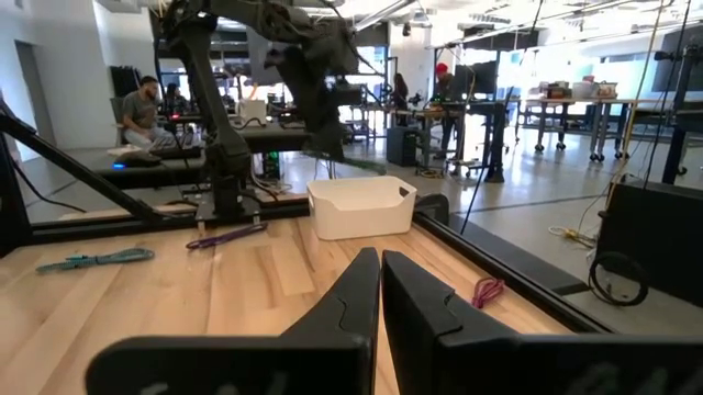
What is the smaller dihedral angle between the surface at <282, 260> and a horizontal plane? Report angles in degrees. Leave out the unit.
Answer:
0
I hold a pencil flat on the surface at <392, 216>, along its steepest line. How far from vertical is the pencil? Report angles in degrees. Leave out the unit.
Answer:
1
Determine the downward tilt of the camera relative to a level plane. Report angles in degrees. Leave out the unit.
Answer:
18
